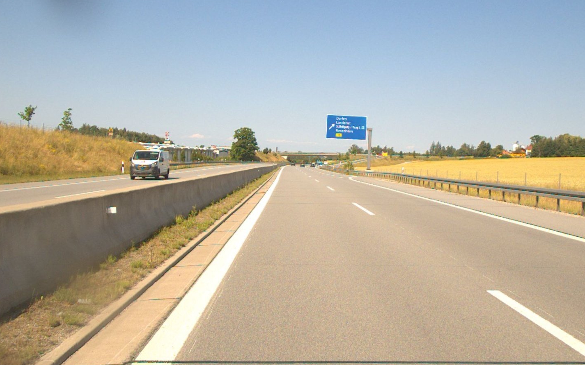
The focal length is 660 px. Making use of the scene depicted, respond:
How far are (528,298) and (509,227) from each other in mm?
9034

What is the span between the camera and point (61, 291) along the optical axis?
701 centimetres

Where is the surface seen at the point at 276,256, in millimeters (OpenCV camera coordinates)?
(-266, 1149, 10867)

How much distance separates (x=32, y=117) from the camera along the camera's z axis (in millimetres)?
76384

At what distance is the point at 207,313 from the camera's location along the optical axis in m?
6.79

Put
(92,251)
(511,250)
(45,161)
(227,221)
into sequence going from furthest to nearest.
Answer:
(45,161)
(227,221)
(511,250)
(92,251)

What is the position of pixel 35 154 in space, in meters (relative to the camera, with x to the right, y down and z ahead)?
(-20.19, -2.14, 52.71)

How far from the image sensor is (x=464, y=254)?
11327 millimetres

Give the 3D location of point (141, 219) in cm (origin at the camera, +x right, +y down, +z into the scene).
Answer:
(-279, 65, 1241)

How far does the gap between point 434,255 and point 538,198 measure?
1567 cm

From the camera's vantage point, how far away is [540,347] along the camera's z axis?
5.63m

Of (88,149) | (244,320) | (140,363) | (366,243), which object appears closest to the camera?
(140,363)

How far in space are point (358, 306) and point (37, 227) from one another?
3646 millimetres

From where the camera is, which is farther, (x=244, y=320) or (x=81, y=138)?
(x=81, y=138)

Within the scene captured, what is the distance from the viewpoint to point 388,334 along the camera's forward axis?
600cm

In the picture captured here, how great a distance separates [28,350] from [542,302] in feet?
17.5

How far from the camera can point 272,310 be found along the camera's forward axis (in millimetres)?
6884

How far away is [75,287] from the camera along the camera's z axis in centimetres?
762

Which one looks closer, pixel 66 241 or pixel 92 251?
pixel 66 241

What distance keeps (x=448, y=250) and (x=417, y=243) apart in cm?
104

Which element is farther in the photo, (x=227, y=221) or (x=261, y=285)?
(x=227, y=221)

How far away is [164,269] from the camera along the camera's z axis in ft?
31.2

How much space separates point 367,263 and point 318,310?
329 centimetres
